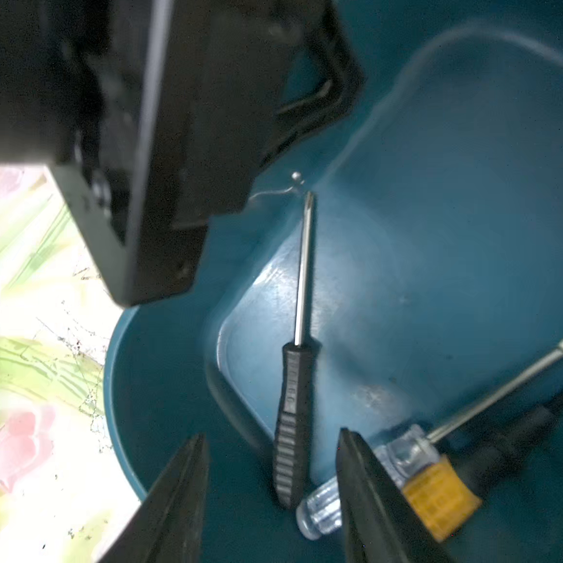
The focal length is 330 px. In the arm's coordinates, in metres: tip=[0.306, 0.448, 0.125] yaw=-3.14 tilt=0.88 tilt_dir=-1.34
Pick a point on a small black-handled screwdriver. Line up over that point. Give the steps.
Small black-handled screwdriver: pixel (295, 399)
Going straight down, the gripper lands at: (308, 436)
Offset right in the image ≈ -0.004 m
Offset up in the image ≈ 0.016 m
Image right, in the arm's axes = (cos(yaw), sin(yaw)) = (cos(-3.14), sin(-3.14)) = (-1.000, -0.002)
Image up, in the arm's axes = (-sin(yaw), cos(yaw)) = (0.002, -1.000)
Move = offset right × image right + offset up × image up = -0.004 × (-1.000, -0.002) + 0.016 × (0.002, -1.000) = (0.004, -0.016) m
Target = tip + move = (0.306, 0.448) + (0.004, -0.016) = (0.310, 0.432) m
Distance to move = √(0.004² + (-0.016)²) = 0.016 m
Lined up to begin with (within 0.02 m)? 0.016 < 0.02, so yes
